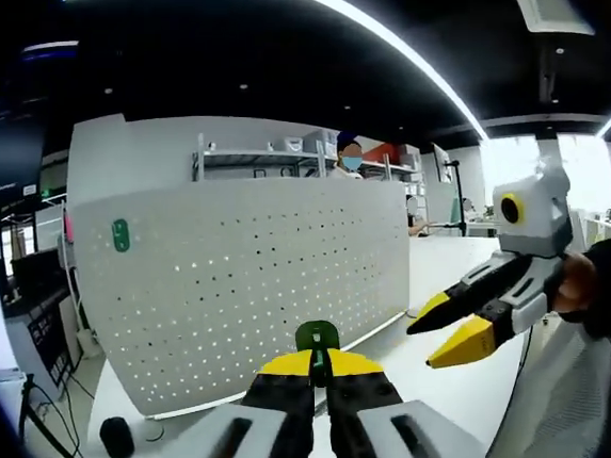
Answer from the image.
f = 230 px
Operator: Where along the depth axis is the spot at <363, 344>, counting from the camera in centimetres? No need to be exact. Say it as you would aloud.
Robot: Forty-six centimetres.
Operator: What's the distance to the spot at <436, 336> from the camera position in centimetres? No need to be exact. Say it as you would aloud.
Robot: Forty-two centimetres.
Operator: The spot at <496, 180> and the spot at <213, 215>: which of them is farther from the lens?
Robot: The spot at <496, 180>.
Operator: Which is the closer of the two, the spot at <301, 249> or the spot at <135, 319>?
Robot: The spot at <135, 319>.
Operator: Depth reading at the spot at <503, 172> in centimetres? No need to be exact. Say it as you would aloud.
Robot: Three hundred seventy-three centimetres.
